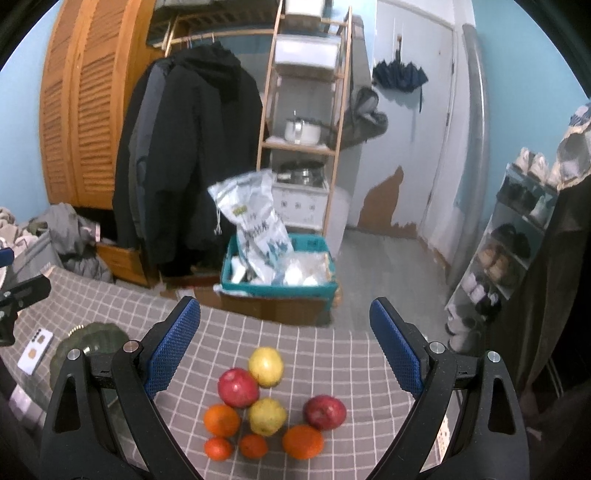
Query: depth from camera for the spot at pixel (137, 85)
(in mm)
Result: Approx. 544 mm
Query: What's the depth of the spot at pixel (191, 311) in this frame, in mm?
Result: Approx. 99 mm
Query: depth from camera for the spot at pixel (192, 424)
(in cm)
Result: Approx. 27.3 cm
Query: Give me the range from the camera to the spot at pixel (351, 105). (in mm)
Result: Approx. 750 mm
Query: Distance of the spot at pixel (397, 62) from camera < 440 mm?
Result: No
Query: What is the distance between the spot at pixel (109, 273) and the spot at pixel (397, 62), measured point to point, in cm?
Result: Approx. 214.6 cm
